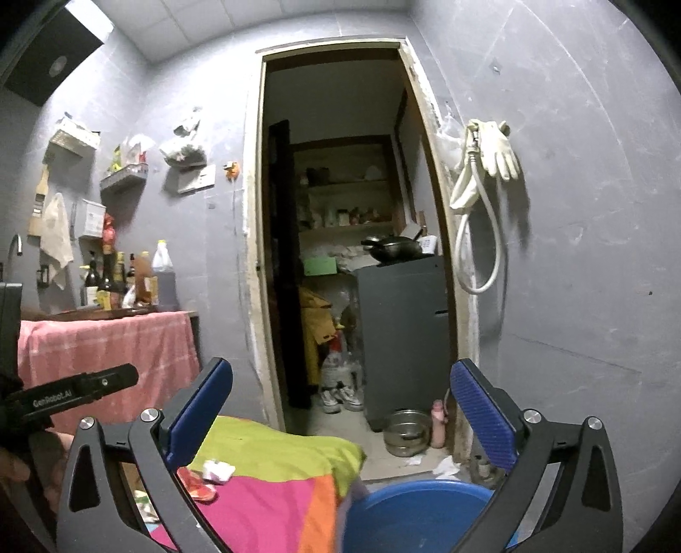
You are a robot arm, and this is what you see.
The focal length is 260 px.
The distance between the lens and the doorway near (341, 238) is 208.7 cm.
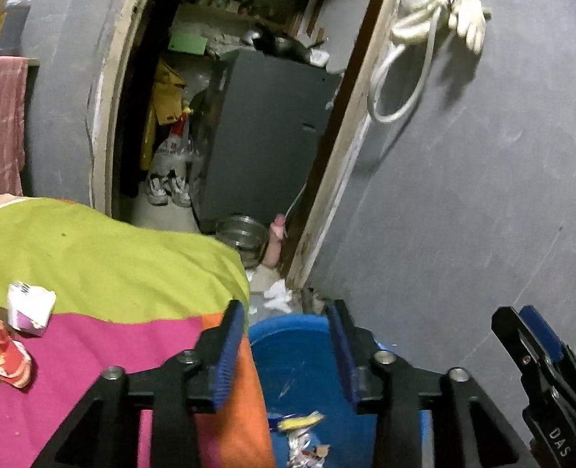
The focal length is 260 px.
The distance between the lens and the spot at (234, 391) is 13.6 cm.
